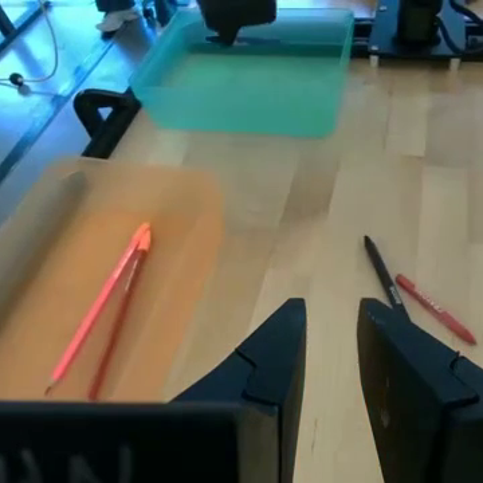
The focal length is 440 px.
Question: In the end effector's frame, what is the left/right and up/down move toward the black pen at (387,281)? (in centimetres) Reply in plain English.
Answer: It's 7.4cm right and 11.0cm down in the gripper's frame.

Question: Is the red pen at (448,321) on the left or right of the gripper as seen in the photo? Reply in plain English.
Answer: It's right for the red pen at (448,321).

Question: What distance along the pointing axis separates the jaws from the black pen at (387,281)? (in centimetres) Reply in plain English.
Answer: About 26.6cm along the axis.

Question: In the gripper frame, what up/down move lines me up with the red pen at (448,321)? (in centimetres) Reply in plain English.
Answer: The gripper's vertical error to the red pen at (448,321), expressed in its own frame, is 13.2cm down.

